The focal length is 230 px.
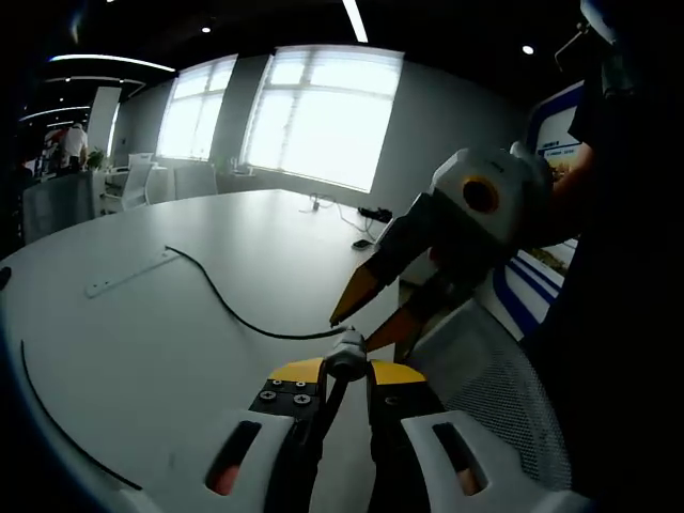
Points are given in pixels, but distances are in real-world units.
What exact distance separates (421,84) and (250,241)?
239.1 cm

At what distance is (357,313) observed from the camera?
48.5cm

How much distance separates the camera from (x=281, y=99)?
92.90 inches

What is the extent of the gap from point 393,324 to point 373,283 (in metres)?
0.033

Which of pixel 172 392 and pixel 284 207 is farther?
pixel 284 207

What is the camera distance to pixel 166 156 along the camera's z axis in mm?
3064

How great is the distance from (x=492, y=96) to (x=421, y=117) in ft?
3.058

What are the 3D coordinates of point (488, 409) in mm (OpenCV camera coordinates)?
(170, 180, 183)

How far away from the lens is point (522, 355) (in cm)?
18.7

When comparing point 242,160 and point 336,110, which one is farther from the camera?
point 242,160

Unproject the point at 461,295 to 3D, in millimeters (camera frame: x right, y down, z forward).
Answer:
(87, 28, 153)

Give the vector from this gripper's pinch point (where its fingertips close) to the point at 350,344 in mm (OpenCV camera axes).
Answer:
(-1, -12, 1)

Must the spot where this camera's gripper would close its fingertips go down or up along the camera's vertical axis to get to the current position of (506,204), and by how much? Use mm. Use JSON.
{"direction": "up", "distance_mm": 94}

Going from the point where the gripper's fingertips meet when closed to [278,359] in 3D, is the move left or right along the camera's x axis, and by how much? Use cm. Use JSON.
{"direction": "left", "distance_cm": 10.7}

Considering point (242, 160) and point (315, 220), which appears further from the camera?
point (242, 160)

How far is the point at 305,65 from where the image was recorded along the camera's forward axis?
2.132 metres

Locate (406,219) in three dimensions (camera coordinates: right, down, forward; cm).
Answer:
(5.1, -3.3, 18.1)

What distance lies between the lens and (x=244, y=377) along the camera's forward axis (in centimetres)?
25.9

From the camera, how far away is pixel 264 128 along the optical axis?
99.77 inches

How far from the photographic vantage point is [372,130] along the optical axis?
220.4cm

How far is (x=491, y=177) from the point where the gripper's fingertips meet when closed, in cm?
14.2

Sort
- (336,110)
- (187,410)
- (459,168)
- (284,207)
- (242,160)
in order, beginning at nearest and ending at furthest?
1. (459,168)
2. (187,410)
3. (284,207)
4. (336,110)
5. (242,160)

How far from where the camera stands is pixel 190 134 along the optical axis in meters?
2.849

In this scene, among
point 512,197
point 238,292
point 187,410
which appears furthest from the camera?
point 238,292

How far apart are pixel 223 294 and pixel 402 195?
6.967 feet

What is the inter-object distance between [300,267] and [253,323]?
10.83 inches

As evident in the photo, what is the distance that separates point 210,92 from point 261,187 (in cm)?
229.9
